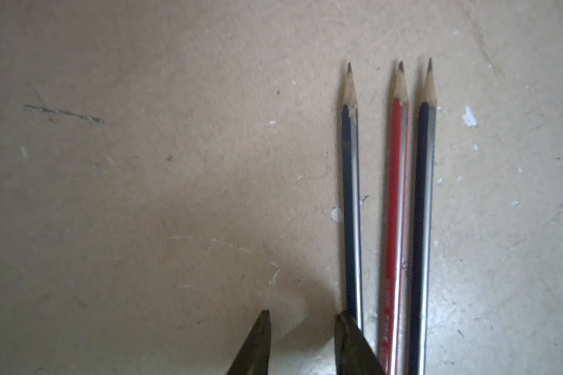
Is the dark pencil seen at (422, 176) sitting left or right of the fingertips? Right
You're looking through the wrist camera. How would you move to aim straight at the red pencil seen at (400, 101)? Right 4.1cm; up 7.8cm
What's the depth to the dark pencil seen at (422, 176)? Approximately 9.8cm
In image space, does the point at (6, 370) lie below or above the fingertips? Below
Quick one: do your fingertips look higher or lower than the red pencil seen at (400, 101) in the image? Lower
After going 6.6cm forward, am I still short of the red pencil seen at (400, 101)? Nope
